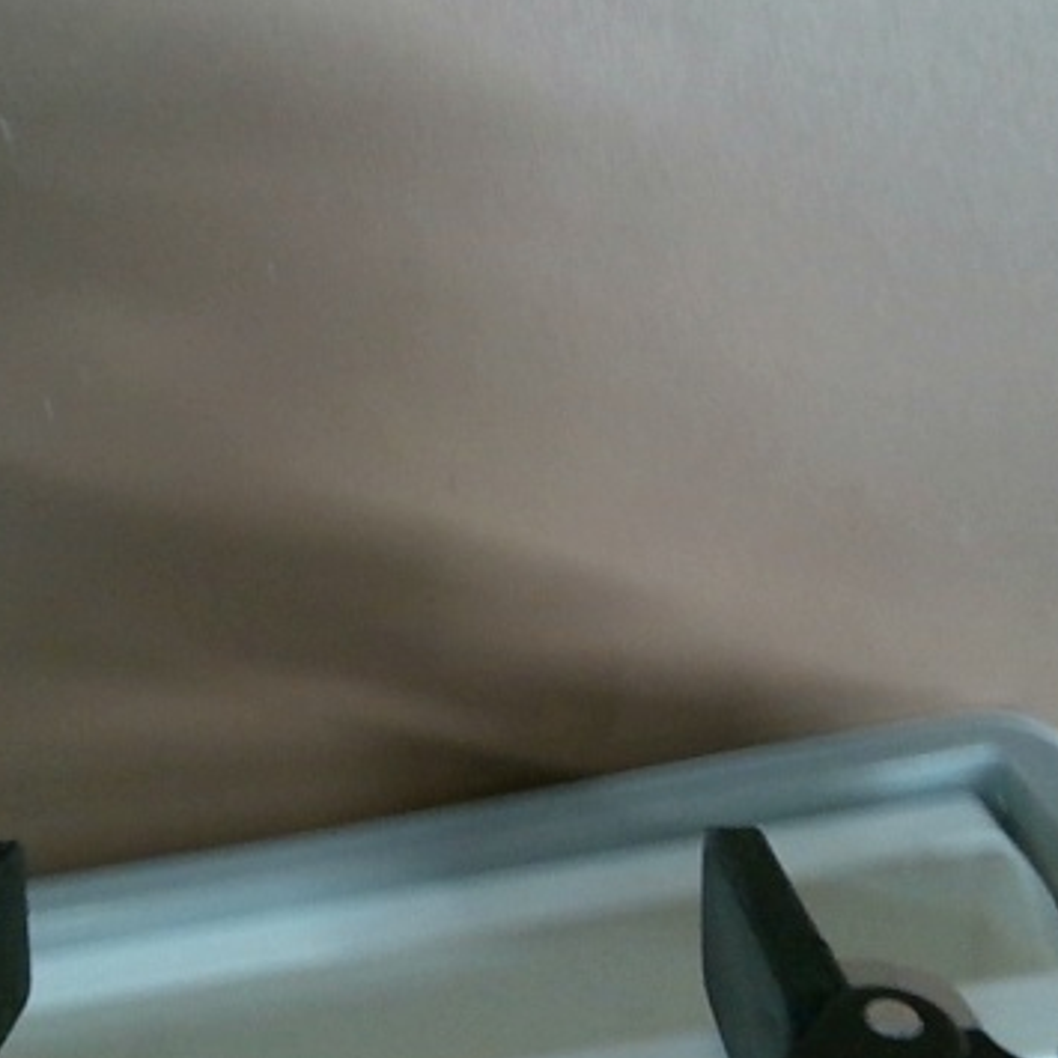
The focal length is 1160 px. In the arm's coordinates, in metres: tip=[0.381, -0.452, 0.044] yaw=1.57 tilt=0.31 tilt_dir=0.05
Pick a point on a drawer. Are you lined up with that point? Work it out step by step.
Drawer: pixel (526, 880)
Going straight down, the gripper lands at: (382, 667)
Error right in the picture ≈ 0.024 m
Error up in the picture ≈ -0.029 m
Picture right, in the arm's axes = (cos(yaw), sin(yaw)) = (cos(1.57), sin(1.57)) = (0.001, 1.000)
Picture up, in the arm's axes = (-sin(yaw), cos(yaw)) = (-1.000, 0.001)
Move = error right × picture right + error up × picture up = 0.024 × (0.001, 1.000) + (-0.029) × (-1.000, 0.001) = (0.029, 0.024) m
New position = tip + move = (0.381, -0.452) + (0.029, 0.024) = (0.410, -0.428) m
Distance to move = √(0.029² + 0.024²) = 0.038 m
Lined up (within 0.02 m)? 0.038 ≥ 0.02, so no
